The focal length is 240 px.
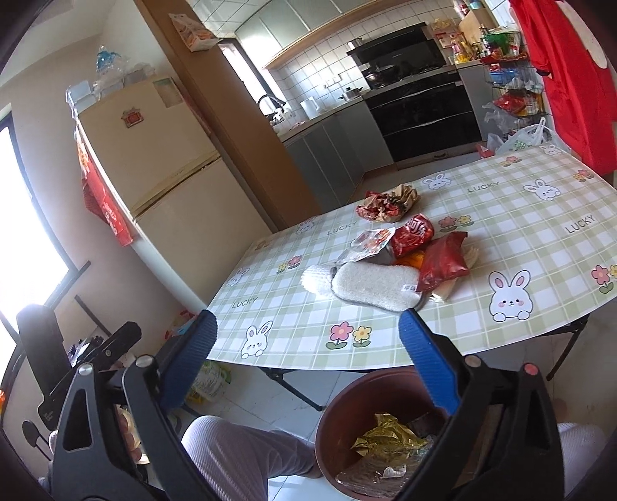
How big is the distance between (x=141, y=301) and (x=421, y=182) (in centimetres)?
148.6

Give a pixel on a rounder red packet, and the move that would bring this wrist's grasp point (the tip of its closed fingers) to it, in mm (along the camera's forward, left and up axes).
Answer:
[413,233], offset (300, -200, 62)

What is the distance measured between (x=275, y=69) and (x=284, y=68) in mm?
110

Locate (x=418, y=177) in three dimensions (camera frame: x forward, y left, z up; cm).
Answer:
(176.6, -90.9, 57.6)

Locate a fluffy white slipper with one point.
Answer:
[376, 285]

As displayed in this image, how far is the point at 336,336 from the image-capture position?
374 millimetres

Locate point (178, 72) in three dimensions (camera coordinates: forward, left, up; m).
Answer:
(0.747, 0.604, 0.810)

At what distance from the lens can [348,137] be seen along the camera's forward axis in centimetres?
207.9

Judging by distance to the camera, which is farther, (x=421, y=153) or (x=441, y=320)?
(x=421, y=153)

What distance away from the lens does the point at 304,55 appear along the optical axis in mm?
2075

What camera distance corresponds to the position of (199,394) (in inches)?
37.84

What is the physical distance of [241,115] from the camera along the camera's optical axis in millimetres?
970

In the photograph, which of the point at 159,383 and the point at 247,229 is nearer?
the point at 159,383

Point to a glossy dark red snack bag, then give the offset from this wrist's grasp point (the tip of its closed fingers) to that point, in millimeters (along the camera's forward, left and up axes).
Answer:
(442,262), offset (184, -196, 13)

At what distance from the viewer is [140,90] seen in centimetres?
61.0

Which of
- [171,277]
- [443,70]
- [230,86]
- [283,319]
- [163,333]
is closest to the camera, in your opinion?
[283,319]

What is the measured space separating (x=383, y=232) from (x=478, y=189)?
0.30 m

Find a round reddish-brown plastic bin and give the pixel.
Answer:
(349, 401)

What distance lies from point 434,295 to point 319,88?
277.9cm

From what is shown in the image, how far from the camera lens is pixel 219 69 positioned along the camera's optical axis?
86.9 centimetres

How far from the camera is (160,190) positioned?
28.13 inches
